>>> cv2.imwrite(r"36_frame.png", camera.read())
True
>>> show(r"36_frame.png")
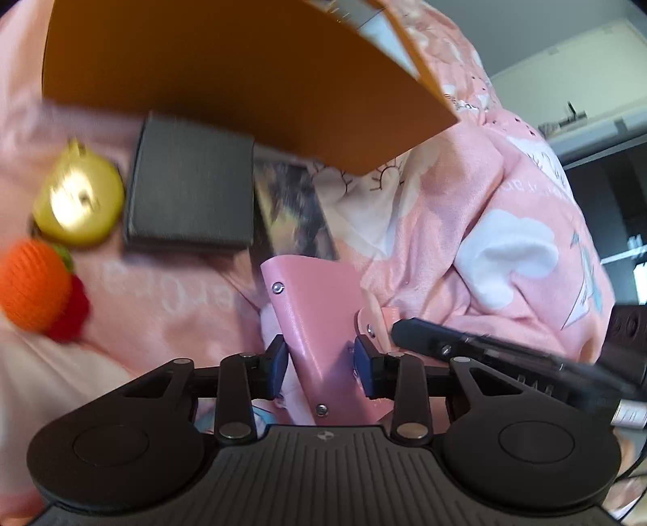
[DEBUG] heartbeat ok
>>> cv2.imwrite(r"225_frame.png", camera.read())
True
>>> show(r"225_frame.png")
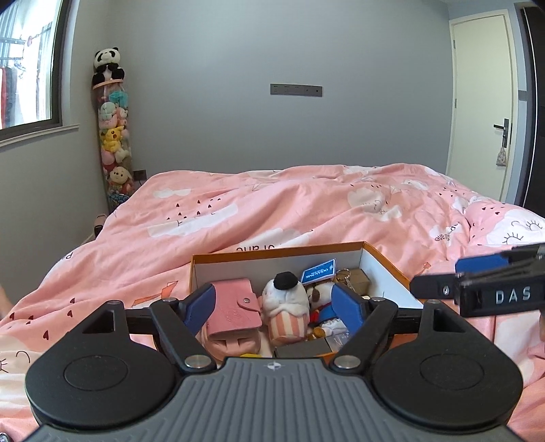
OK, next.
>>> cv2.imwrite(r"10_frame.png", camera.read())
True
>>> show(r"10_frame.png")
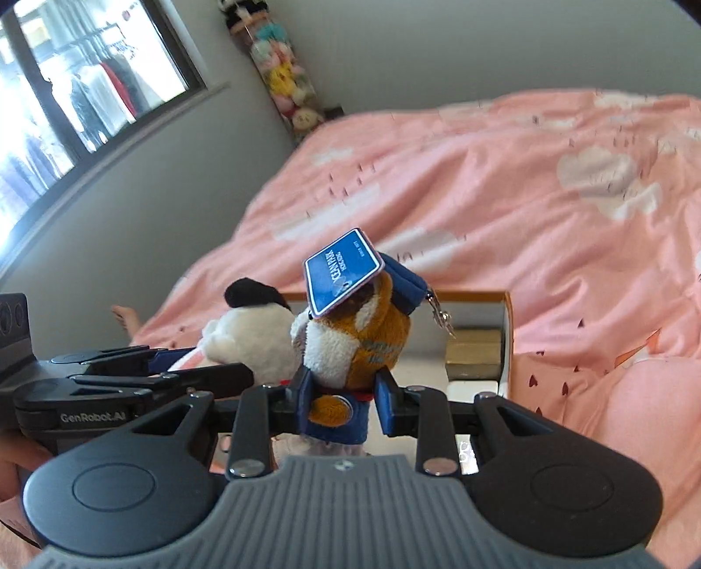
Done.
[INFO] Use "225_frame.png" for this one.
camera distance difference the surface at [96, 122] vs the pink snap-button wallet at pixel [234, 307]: 1198mm
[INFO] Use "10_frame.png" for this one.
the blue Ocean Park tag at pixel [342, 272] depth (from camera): 128mm
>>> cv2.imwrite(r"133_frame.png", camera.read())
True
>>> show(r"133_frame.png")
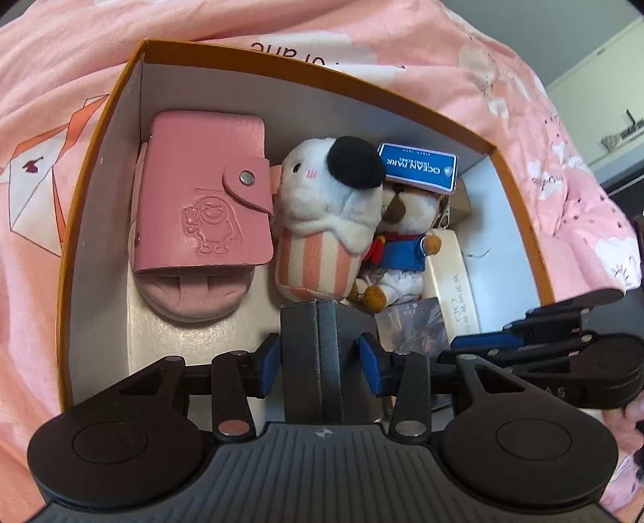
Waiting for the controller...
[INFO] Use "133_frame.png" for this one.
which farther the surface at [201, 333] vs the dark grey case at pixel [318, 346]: the surface at [201, 333]
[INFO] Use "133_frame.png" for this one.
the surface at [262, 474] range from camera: 46mm
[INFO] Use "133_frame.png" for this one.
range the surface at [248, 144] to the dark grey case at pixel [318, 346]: 126mm
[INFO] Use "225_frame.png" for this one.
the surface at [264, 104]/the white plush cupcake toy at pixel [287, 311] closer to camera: the white plush cupcake toy at pixel [287, 311]
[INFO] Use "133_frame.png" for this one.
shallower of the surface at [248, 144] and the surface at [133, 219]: the surface at [133, 219]
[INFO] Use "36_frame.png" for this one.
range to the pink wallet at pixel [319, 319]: 152mm
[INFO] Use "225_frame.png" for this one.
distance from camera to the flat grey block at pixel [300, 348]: 309mm
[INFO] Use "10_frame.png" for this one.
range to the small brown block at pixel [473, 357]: 313mm
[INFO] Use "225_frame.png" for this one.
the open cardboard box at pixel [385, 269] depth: 376mm
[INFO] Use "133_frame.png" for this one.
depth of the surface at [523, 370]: 128mm
